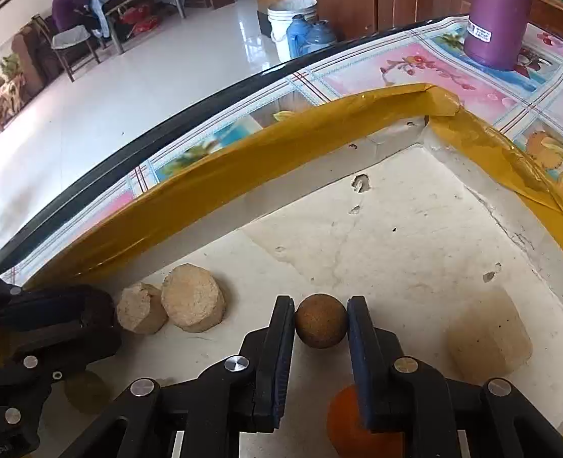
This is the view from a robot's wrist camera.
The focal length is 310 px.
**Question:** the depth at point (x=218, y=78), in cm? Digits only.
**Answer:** 179.0

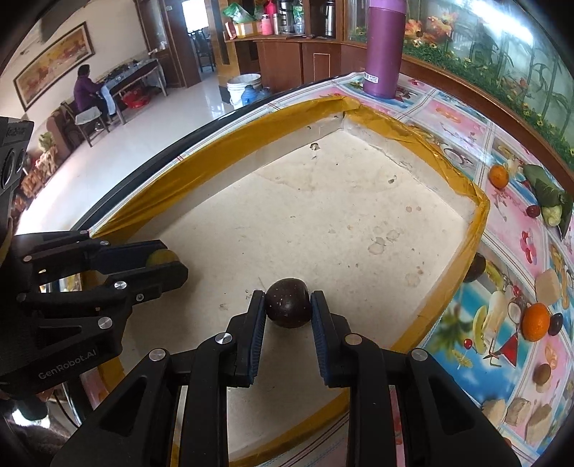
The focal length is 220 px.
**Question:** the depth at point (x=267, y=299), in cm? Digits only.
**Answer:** 11.6

